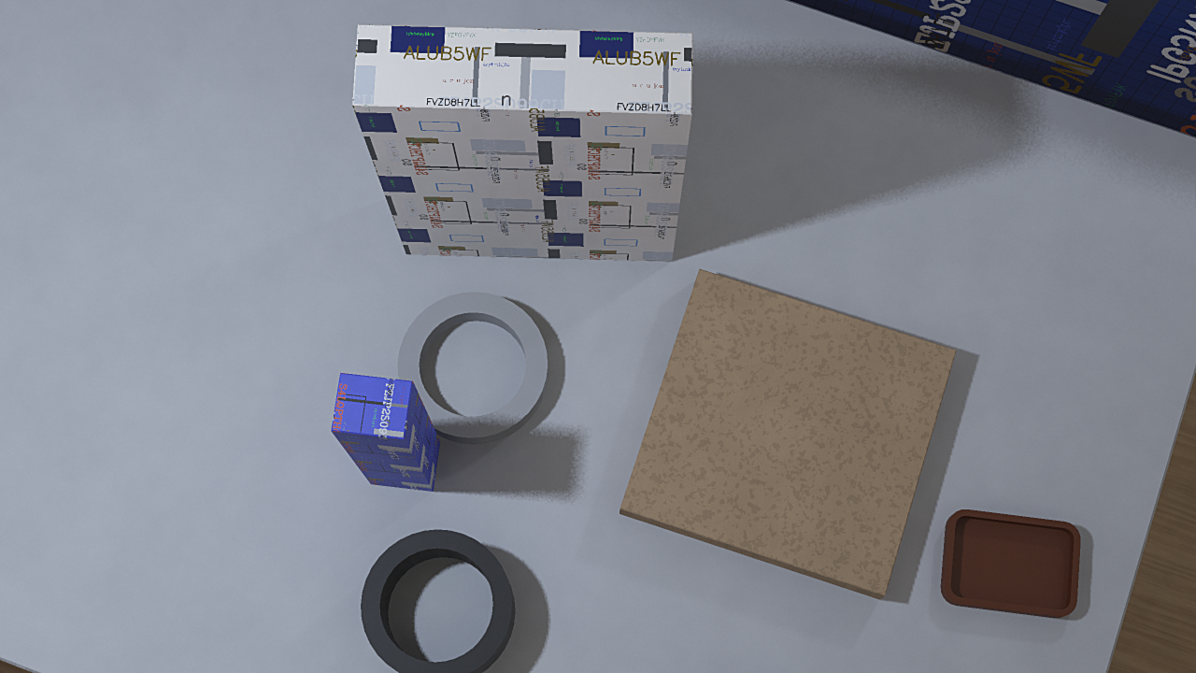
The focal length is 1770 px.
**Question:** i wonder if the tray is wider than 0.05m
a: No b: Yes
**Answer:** b

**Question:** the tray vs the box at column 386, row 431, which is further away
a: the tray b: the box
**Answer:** a

